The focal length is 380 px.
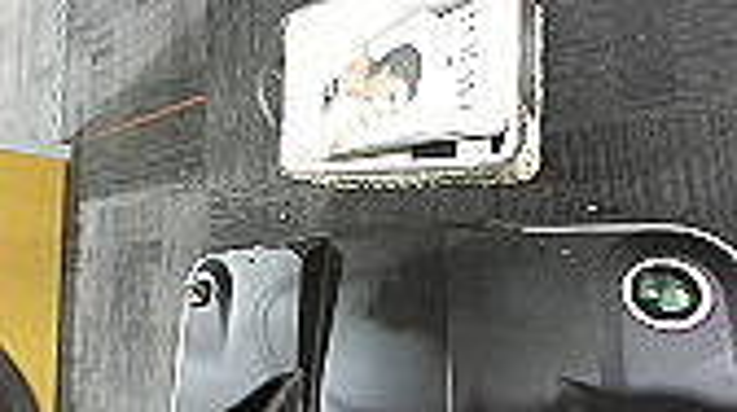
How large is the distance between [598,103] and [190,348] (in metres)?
0.70

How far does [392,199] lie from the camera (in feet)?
2.37

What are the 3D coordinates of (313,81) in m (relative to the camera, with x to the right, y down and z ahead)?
(-0.081, -0.236, 0.702)

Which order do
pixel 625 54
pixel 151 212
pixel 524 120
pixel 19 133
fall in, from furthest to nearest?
pixel 19 133, pixel 151 212, pixel 625 54, pixel 524 120

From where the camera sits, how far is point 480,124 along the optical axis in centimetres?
49.7

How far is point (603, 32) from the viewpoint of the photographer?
0.56m

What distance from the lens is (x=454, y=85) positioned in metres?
0.53

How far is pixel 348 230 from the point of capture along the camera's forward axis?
2.519 feet

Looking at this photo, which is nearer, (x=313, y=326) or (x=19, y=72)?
(x=313, y=326)

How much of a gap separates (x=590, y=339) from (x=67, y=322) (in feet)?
5.16

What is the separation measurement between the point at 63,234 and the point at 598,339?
1.63 meters

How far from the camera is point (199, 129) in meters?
1.02

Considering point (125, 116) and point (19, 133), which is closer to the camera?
point (125, 116)

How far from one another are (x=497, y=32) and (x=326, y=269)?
376mm

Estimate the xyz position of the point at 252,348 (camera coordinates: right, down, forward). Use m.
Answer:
(-0.138, 0.182, 0.501)

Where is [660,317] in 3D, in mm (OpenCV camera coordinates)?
(226, 81, 284)

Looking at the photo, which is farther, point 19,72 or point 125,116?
point 19,72

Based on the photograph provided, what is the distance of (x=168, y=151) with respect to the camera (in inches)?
42.66

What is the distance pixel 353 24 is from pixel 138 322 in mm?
1004

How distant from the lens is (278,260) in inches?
20.11

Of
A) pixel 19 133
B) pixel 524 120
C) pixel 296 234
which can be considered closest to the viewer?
pixel 524 120

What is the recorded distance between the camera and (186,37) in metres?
1.07

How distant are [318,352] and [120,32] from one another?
1309mm
